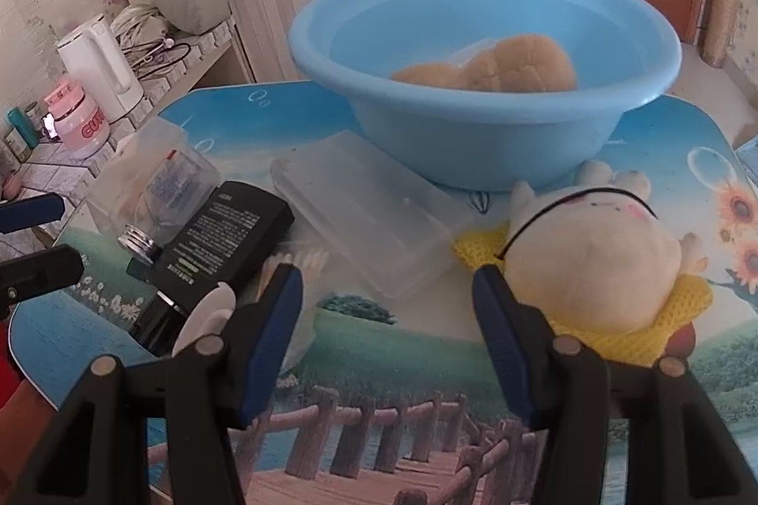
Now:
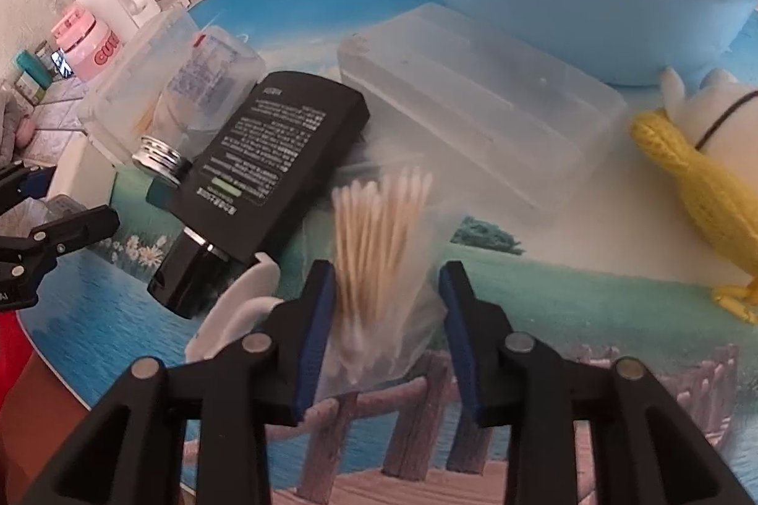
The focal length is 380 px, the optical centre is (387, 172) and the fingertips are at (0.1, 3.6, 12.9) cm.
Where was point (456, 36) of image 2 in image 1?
[356, 162]
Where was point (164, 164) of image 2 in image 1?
[141, 248]
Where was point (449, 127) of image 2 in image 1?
[337, 232]
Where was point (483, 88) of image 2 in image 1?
[363, 205]
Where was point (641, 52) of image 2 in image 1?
[498, 170]
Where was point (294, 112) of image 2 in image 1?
[238, 214]
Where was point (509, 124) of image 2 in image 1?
[370, 236]
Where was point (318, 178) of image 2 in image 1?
[252, 263]
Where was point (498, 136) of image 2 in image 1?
[359, 245]
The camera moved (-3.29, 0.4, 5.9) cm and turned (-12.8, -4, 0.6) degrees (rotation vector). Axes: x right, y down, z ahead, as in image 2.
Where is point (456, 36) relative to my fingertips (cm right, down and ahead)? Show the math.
In image 1: (356, 162)
Lens distortion: small
Corrected for the turn = (356, 162) rotated by (12.8, 4, -0.6) degrees = (382, 75)
Disparity in x = 382 - 456 = -74 px
Pixels from centre = 382 - 387 = -5 px
Depth = (focal length · move right - pixels from centre · move ahead) / disparity = (380 · (-3.29) - (-5) · 5.9) / (-74) = (-1250.2 - (-29.5)) / (-74) = -1220.7 / (-74) = 16.5 cm
Right of the camera ≈ 3.2 cm
Down from the camera ≈ -6.2 cm
From the fingertips = (right, down, depth) - fingertips = (3.2, -6.2, 16.5) - (0.1, 3.6, 12.9) = (3.1, -9.8, 3.6) cm
If I closed now, would that point be between the fingertips? no
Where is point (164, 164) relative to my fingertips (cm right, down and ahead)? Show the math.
In image 1: (141, 248)
Lens distortion: too large to triangulate
Depth by eye ≈ 15.3 cm
Right of the camera ≈ -10.3 cm
Down from the camera ≈ -0.4 cm
From the fingertips = (right, down, depth) - fingertips = (-10.3, -0.4, 15.3) - (0.1, 3.6, 12.9) = (-10.4, -4.0, 2.4) cm
If I closed now, would that point be between the fingertips? no
